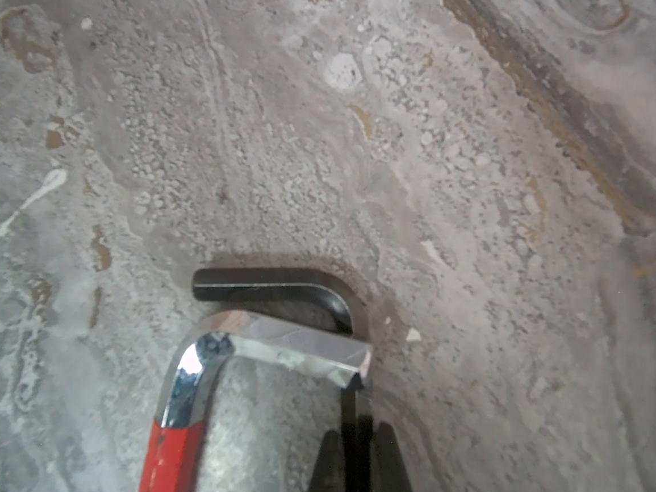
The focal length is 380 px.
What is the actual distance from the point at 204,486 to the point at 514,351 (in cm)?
8.8

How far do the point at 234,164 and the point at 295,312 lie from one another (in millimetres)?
42

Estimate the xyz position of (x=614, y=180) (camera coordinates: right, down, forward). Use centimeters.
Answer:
(7.8, -1.7, 9.9)

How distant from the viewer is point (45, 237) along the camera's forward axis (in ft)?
0.37

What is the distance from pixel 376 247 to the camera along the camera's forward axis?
0.339ft

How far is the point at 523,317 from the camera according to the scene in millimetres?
99

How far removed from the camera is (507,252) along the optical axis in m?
0.10

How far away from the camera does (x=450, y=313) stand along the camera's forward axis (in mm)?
101

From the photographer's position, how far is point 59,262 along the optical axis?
0.365ft

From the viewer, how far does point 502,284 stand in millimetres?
100

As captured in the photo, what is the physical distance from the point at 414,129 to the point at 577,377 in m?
0.07

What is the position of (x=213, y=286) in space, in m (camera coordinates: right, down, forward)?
(-0.030, 0.010, 0.103)

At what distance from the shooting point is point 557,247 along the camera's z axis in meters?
0.10

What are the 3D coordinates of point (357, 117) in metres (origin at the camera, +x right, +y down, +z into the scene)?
(0.008, -0.034, 0.106)

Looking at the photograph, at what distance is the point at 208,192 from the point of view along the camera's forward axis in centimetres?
10.8

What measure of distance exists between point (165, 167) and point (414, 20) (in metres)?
0.08

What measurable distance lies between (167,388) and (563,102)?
12.6cm

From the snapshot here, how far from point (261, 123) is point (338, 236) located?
0.04m
